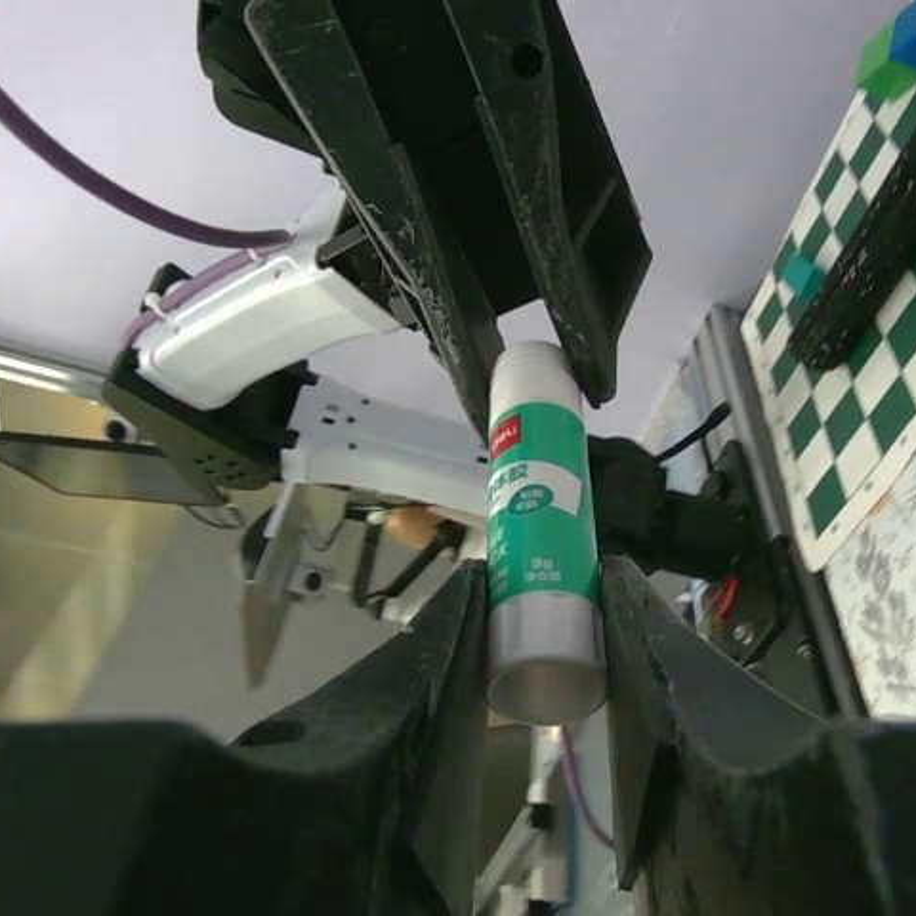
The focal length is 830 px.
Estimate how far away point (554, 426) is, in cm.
15.9
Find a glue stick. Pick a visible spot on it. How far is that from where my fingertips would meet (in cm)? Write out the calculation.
Where the fingertips would meet: pixel (547, 569), depth ≈ 14.9 cm
Glue stick: pixel (546, 653), depth ≈ 12.0 cm
Forward = object depth - fingertip depth = 12.0 - 14.9 = -2.9 cm
Right of the fingertips ≈ 0.0 cm
Down from the fingertips ≈ 0.9 cm
Straight-line distance = √(forward² + right² + down²) = √((-2.9)² + 0.0² + 0.9²) = 3.0 cm
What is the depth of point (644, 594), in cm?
11.9
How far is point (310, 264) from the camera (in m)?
0.372
